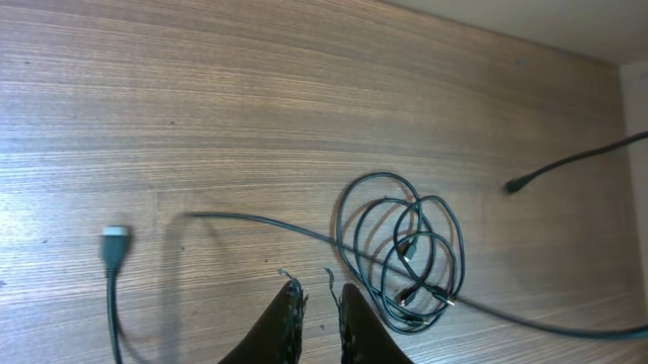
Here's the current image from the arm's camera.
distance from camera to the surface at (503, 246) (cm)? Just the number. 54.5
Depth check: which is nearer the camera, the surface at (497, 273) or the surface at (333, 68)? surface at (333, 68)
Estimate, in the real 3D scene, the distance from the surface at (469, 306) to the surface at (333, 68). I need it in cm. Just the number. 41.1
Distance of the surface at (503, 246) relative to the surface at (313, 228) (cm)? Just the number. 34.4
Estimate depth: the surface at (469, 306). I need it in cm. Just the number. 50.4
Work out how far the surface at (497, 273) is from the surface at (167, 25). I need it in cm. Just the number. 58.7
Estimate depth: the surface at (74, 62). I need it in cm. Just the number. 32.3
Find the depth of the surface at (313, 228). I need it in cm. Just the number. 41.1
